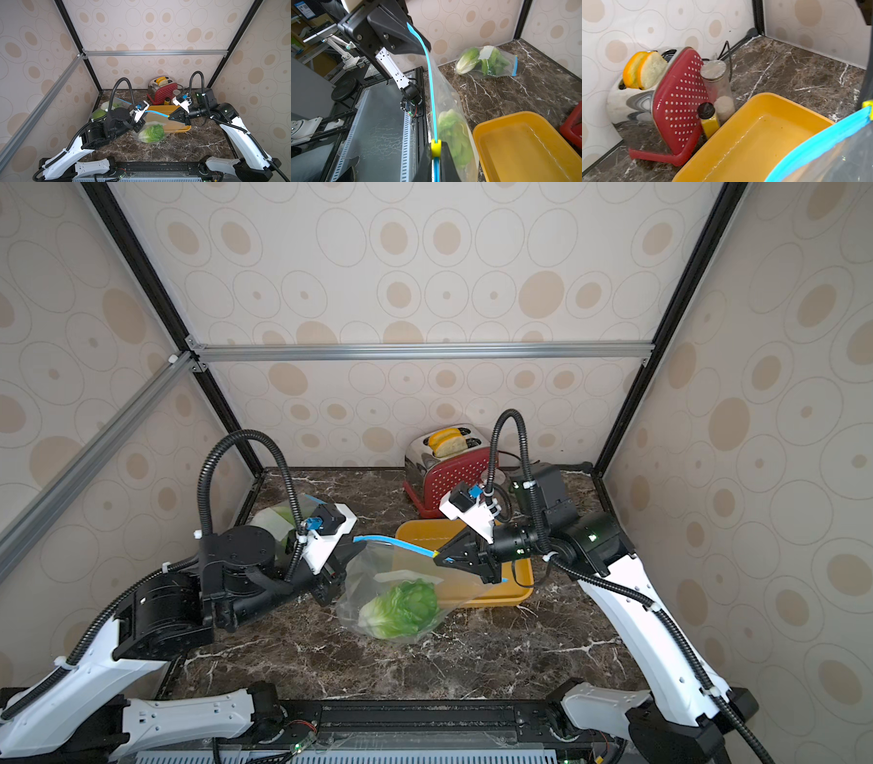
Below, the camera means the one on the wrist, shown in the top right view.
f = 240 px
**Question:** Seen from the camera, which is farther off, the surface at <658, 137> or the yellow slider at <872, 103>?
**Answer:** the surface at <658, 137>

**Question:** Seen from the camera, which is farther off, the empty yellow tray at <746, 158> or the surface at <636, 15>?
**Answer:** the surface at <636, 15>

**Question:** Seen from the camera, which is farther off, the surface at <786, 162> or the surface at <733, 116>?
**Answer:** the surface at <733, 116>

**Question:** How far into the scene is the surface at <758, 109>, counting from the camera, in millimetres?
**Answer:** approx. 635 millimeters

